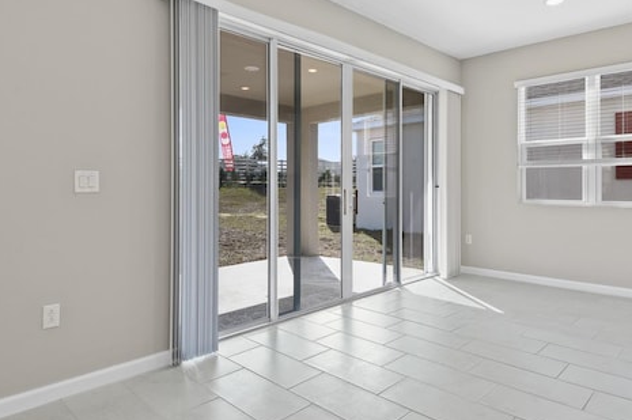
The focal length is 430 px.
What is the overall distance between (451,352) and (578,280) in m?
2.64

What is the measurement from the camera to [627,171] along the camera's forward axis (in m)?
4.43

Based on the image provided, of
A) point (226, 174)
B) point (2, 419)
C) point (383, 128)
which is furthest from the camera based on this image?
point (383, 128)

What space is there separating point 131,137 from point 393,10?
2.76m

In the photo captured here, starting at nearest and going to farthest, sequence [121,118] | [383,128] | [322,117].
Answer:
[121,118]
[322,117]
[383,128]

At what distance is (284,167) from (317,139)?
0.52m

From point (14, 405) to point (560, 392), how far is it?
9.33 feet

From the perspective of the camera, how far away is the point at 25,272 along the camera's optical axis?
217 centimetres

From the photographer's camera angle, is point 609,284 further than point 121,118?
Yes

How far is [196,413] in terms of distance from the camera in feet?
7.08

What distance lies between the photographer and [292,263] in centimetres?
367

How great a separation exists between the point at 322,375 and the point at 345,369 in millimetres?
175

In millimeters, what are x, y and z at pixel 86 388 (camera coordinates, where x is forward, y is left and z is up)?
(2394, 1265, -976)

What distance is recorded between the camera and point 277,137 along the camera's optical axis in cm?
343

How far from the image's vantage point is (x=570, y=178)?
4.79 meters

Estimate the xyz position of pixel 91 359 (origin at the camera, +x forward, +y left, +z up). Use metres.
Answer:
(2.43, 1.26, -0.83)

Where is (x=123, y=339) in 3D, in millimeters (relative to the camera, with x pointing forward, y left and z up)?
(2557, 1138, -757)

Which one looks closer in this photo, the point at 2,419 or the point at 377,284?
the point at 2,419

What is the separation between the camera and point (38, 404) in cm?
222

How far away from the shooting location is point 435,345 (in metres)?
3.08

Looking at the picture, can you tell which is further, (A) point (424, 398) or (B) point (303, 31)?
(B) point (303, 31)

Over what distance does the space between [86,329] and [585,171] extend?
4.86 m

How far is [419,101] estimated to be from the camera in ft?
17.0
